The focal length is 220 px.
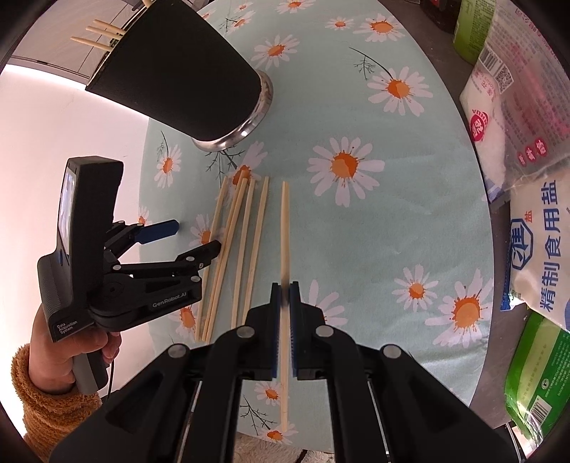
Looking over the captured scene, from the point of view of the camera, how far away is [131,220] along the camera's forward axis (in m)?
1.207

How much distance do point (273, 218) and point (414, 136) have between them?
143 millimetres

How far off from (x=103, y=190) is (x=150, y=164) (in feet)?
0.786

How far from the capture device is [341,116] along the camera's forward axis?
16.9 cm

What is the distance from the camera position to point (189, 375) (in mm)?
61

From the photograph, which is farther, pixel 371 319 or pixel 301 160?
pixel 301 160

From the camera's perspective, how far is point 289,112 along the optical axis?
0.189m

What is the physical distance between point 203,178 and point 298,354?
214 millimetres

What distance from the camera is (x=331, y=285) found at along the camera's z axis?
0.171 m

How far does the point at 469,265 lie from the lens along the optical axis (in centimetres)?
12.4

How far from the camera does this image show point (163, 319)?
0.258 meters

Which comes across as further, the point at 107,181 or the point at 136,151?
the point at 136,151

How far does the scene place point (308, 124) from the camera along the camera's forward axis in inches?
7.15

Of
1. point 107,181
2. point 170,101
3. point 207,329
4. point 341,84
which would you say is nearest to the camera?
point 107,181

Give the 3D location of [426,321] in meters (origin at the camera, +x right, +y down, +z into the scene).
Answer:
(0.114, 0.067, 0.137)

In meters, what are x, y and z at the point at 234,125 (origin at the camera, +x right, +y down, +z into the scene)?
(-0.049, -0.113, 0.199)

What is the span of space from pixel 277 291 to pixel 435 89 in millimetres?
218

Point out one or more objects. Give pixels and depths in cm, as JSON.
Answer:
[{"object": "black cup", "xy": [185, 78], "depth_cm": 12.2}]
